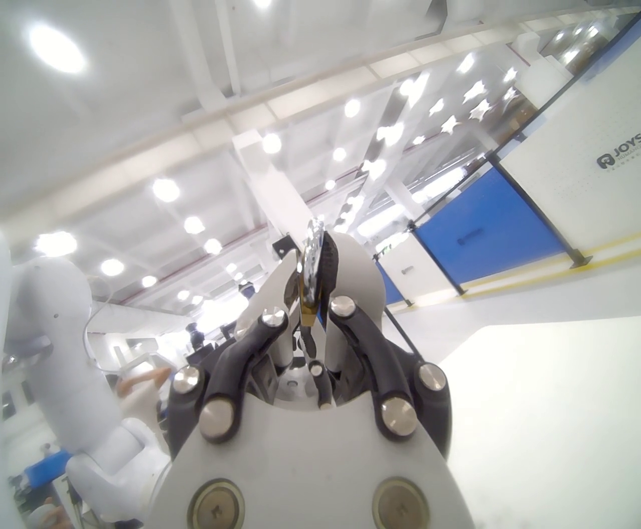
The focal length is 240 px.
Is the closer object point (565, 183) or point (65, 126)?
point (565, 183)

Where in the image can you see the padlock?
(310, 271)

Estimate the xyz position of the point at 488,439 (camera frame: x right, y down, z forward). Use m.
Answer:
(0.245, 0.263, 0.324)

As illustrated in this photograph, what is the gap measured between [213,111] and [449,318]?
400.1 cm

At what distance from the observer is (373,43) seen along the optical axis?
11.910 ft

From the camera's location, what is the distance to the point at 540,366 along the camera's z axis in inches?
15.03

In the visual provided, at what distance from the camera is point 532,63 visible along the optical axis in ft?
15.232

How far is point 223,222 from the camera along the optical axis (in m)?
4.926

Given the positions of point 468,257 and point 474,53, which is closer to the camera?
point 468,257

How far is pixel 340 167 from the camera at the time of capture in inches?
206.79

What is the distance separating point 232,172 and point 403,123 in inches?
136.25

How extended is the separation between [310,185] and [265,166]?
188.5 centimetres

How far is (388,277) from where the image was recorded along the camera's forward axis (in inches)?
175.82

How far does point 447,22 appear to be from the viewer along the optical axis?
12.969 ft

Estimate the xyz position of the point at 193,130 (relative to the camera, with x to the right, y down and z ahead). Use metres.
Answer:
(-1.654, -1.666, 3.146)

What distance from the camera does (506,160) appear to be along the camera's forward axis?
191.8 centimetres

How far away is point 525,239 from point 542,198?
0.443 m

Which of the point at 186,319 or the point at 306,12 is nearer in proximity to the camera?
the point at 306,12
